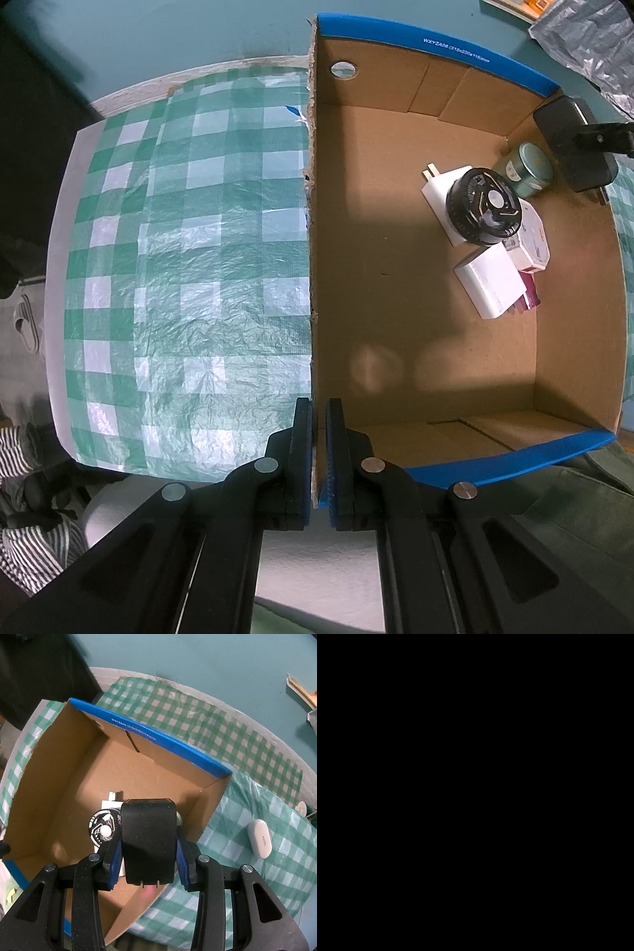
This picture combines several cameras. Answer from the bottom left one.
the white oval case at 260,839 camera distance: 20.0 cm
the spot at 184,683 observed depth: 56.9 cm
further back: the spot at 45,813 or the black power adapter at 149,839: The spot at 45,813
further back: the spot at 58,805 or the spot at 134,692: The spot at 134,692
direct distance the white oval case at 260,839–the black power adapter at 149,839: 20.7 cm
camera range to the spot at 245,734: 57.4 cm
